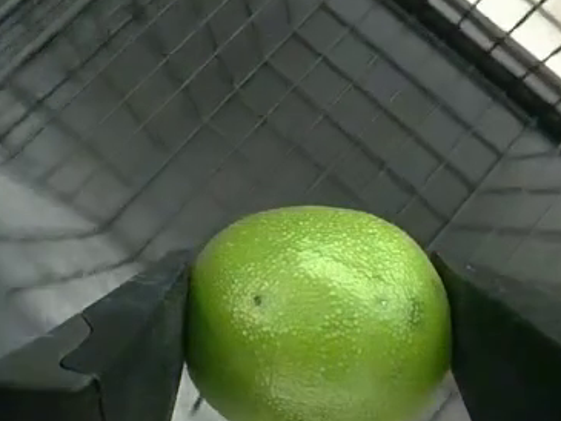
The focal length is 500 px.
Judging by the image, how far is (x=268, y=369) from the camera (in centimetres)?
8.5

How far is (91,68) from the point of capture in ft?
1.01

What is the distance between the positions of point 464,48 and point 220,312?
0.945ft

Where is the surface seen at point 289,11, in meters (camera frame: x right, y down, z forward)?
(0.006, -0.130, 0.320)

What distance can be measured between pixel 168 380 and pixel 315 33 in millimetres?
277

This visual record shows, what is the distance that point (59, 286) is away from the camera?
0.939 ft

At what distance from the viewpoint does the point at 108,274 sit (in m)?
0.29

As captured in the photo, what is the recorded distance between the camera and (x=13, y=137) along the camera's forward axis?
0.973 ft

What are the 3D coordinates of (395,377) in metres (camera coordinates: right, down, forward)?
(0.020, 0.028, 0.086)

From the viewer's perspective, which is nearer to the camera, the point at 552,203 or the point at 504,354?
the point at 504,354

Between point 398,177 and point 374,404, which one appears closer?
point 374,404

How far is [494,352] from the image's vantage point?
8.1 centimetres

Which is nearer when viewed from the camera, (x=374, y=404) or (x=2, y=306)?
(x=374, y=404)

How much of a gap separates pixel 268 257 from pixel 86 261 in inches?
8.93

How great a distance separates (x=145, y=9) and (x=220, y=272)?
0.27 metres

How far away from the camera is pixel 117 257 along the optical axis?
29.1 centimetres

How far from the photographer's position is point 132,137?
0.30 meters

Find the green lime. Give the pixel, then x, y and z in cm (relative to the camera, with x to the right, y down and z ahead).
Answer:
(317, 321), at (0.6, 1.9, 8.5)
